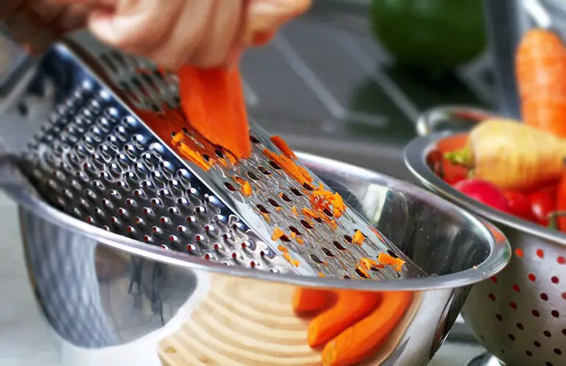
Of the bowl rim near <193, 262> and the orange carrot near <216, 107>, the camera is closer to the bowl rim.
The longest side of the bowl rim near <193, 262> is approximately 24.4 centimeters.
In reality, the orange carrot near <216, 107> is 3.5 centimeters wide.
